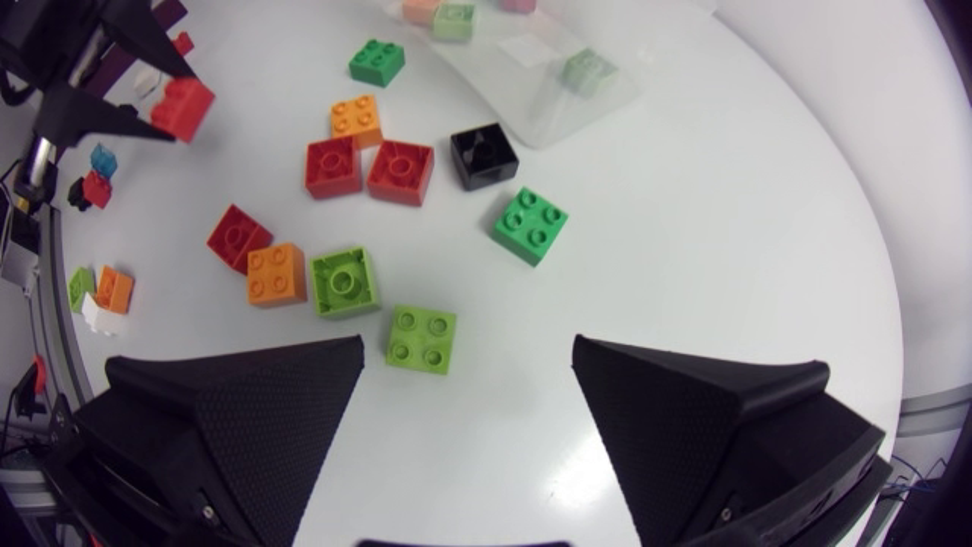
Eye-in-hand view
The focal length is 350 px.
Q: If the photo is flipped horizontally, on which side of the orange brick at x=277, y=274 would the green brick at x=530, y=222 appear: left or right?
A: Left.
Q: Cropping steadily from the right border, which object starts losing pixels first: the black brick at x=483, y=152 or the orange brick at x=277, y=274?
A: The black brick.
